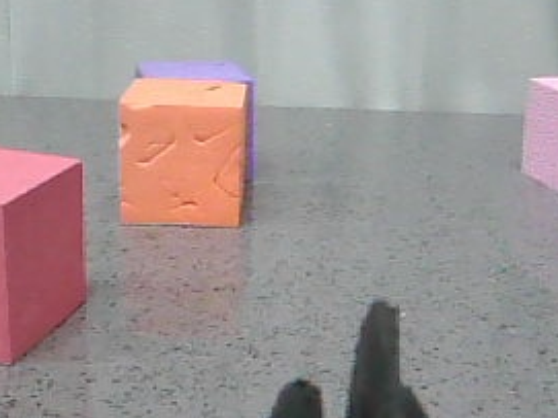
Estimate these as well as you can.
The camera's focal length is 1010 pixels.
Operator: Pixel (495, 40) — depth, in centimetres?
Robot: Depth: 77.1 cm.
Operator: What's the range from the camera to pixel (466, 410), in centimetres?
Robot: The camera is 34.0 cm from pixel (466, 410).
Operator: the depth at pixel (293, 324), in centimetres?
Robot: It's roughly 40.3 cm from the lens.
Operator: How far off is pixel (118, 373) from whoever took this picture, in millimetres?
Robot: Looks like 362 mm.
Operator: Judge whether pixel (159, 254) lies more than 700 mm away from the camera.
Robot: No
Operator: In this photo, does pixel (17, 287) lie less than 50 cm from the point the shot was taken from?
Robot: Yes
